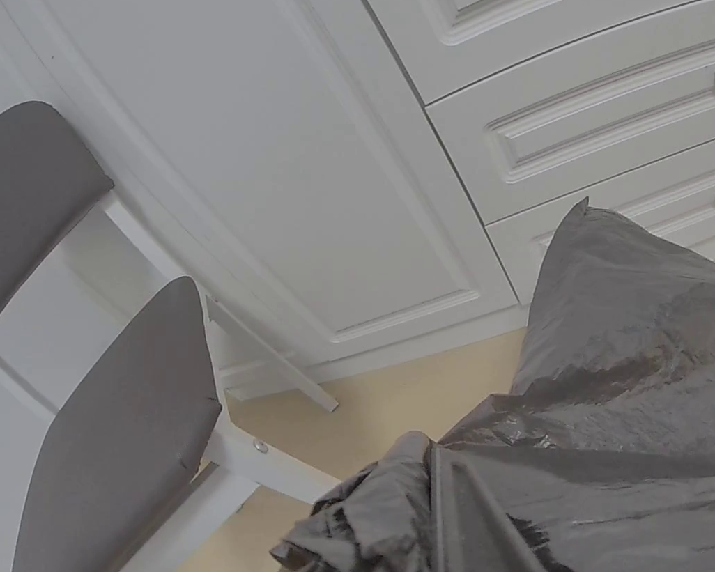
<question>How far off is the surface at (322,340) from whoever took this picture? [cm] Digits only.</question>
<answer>71.0</answer>
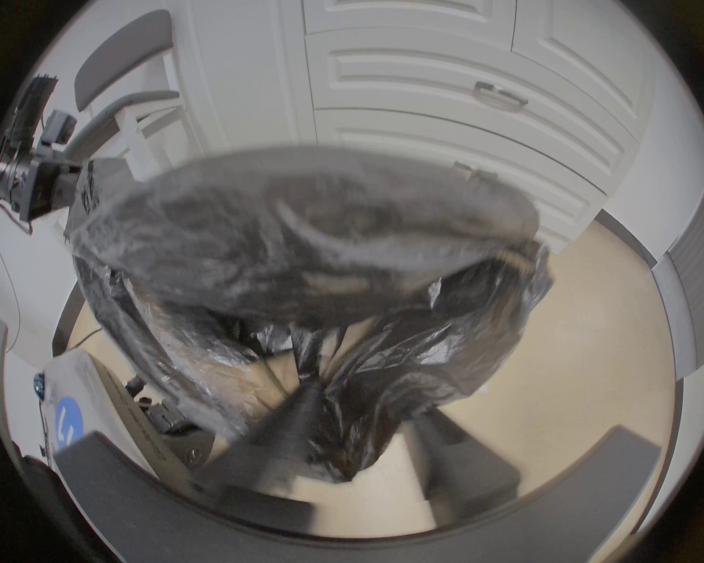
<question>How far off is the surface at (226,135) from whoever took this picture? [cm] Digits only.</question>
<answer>44.9</answer>
